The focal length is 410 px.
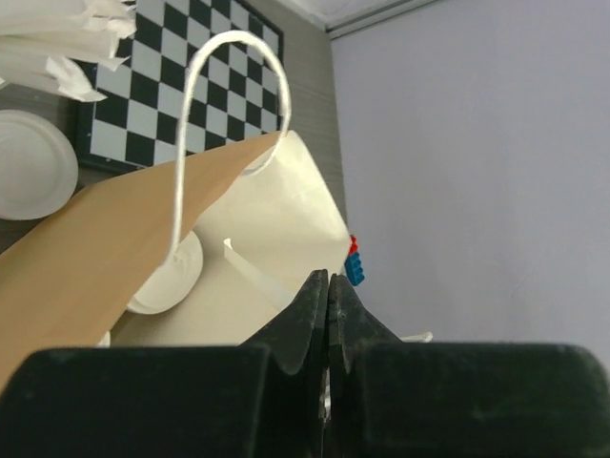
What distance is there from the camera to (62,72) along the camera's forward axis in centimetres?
21.8

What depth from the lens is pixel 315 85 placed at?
82.0cm

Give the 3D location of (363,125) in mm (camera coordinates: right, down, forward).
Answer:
(128, -224, 886)

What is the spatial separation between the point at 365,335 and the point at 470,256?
750 millimetres

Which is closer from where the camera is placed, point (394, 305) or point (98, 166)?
point (98, 166)

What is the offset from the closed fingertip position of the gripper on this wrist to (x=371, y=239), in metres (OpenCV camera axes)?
(0.136, 0.005, 0.736)

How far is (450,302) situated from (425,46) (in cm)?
51.3

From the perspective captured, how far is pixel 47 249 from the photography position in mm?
318

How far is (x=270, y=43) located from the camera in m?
0.681

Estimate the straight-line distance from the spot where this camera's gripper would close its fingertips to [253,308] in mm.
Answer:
201

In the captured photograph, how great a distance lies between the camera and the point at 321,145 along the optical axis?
82.0 cm

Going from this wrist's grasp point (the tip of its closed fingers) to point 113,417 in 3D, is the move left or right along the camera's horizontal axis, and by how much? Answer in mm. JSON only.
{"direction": "left", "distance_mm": 23}

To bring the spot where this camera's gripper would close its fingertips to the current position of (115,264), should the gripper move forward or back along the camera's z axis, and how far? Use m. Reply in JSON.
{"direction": "forward", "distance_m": 0.081}

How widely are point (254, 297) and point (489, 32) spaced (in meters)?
0.691

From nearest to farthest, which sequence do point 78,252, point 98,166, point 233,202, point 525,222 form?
1. point 78,252
2. point 233,202
3. point 98,166
4. point 525,222

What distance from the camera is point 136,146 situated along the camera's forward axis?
18.47 inches

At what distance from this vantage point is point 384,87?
85.7 cm

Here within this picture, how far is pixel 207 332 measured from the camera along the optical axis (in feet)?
1.140

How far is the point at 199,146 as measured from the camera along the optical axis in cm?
54.2

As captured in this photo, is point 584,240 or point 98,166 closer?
point 98,166

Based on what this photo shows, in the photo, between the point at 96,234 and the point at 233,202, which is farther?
the point at 233,202

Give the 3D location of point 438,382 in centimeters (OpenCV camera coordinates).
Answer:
(1.1, 1.2, 3.2)

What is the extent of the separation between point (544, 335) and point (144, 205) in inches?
28.00

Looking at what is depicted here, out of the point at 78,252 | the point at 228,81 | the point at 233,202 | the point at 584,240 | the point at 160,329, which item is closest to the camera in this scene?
the point at 78,252

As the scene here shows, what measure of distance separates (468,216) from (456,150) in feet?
0.426

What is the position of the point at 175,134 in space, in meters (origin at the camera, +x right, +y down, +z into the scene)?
(-0.156, -0.115, 0.512)
